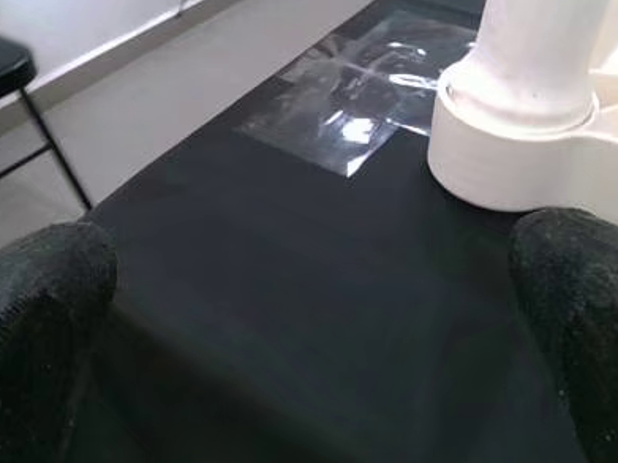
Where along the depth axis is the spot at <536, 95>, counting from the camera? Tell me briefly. The spot at <536, 95> is at a depth of 27.5 centimeters.
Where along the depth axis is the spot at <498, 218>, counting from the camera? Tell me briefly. The spot at <498, 218> is at a depth of 31.0 centimeters.
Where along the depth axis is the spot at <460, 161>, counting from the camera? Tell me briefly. The spot at <460, 161> is at a depth of 30.3 centimeters.
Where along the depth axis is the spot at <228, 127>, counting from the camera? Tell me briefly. The spot at <228, 127> is at a depth of 36.3 centimeters.
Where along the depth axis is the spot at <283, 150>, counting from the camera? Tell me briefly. The spot at <283, 150> is at a depth of 34.9 centimeters.
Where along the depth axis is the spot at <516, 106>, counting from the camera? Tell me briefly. The spot at <516, 106> is at a depth of 27.8 centimeters.
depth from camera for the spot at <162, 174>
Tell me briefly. The distance from the camera to the spot at <162, 174> is 33.1 centimeters.
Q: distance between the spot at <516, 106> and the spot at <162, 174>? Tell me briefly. The distance separating the spot at <516, 106> and the spot at <162, 174> is roughly 17.5 centimeters.
